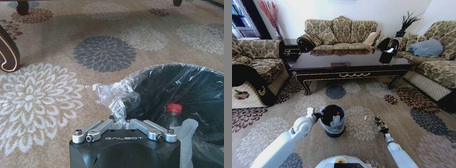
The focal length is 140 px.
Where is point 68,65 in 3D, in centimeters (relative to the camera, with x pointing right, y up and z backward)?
(-23.2, 10.6, -72.5)

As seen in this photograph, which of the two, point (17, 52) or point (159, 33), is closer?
point (17, 52)

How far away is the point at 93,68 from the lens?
0.726m

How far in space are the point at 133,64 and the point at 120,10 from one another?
796 millimetres

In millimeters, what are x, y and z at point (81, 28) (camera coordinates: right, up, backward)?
(-229, 418, -1006)

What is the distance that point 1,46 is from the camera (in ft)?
1.879

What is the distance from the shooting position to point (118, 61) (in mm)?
783

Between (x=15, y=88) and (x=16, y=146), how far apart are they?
10.55 inches

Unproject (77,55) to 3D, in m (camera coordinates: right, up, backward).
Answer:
(-0.205, 0.175, -0.790)

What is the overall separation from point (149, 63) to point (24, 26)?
90.9 centimetres

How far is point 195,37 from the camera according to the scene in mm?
1049

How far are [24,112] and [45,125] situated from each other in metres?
0.104

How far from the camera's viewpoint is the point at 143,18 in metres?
1.215

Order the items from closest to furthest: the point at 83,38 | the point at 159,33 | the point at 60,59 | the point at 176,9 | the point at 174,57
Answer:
the point at 60,59 → the point at 174,57 → the point at 83,38 → the point at 159,33 → the point at 176,9

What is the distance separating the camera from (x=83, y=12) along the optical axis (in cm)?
121.6

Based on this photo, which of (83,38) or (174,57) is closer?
(174,57)

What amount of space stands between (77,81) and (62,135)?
264 millimetres

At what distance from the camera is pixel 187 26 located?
1.172 meters

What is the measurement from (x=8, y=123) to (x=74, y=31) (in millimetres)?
716

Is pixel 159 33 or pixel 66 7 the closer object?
pixel 159 33

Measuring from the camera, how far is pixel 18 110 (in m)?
0.533

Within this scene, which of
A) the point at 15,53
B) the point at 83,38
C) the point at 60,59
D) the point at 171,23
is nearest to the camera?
the point at 15,53

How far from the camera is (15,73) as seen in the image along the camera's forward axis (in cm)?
66.1
